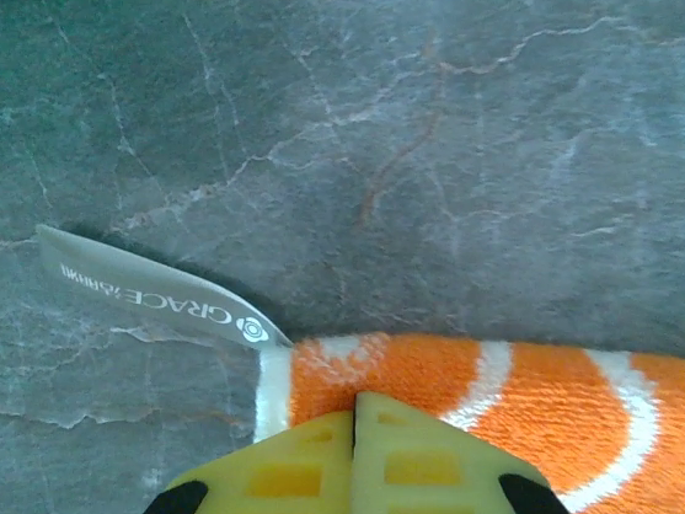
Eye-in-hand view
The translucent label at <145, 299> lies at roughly 11.1 centimetres from the camera.
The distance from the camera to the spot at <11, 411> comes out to 11.4 centimetres.
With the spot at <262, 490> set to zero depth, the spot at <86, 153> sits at 4.2 centimetres.
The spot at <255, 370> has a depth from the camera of 11.2 centimetres.
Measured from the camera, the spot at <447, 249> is 10.9 centimetres away.
